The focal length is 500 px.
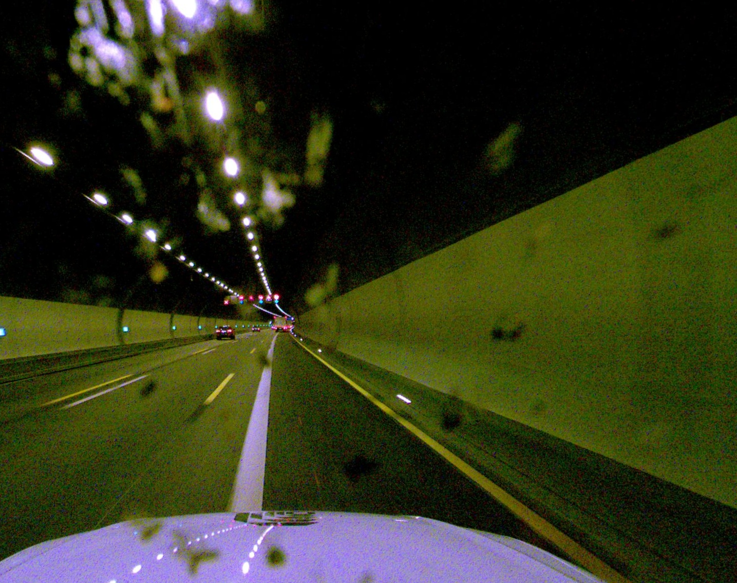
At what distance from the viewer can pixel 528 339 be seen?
25.9 ft

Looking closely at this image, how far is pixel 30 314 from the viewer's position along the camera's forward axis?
23.3 metres

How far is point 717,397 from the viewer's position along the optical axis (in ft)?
15.6

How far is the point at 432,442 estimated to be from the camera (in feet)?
21.7

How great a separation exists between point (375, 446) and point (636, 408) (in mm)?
2744

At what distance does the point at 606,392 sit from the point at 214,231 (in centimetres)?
3165

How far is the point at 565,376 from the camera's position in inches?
269

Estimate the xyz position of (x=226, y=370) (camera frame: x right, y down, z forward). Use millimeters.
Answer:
(-4827, 2621, 16125)

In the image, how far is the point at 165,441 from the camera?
614 centimetres

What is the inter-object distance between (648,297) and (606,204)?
1.11m

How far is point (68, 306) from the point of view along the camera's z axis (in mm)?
27863

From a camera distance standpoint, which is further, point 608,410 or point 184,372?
point 184,372

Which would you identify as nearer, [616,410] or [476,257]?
[616,410]

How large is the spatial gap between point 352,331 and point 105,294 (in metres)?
20.3

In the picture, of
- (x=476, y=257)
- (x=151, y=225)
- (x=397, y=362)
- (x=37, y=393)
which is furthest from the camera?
(x=151, y=225)

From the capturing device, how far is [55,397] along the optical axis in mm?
9887

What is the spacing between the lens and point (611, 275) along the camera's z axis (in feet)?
20.3

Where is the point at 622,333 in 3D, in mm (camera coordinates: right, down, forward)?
(2608, 464, 5954)

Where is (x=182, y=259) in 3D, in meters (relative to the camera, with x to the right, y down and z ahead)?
(-16.55, -2.81, 41.78)

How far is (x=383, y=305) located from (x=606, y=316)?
11.6 metres

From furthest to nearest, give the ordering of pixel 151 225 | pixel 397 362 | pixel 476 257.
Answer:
pixel 151 225 → pixel 397 362 → pixel 476 257

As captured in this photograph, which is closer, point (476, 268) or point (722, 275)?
point (722, 275)

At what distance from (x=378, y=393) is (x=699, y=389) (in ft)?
21.6
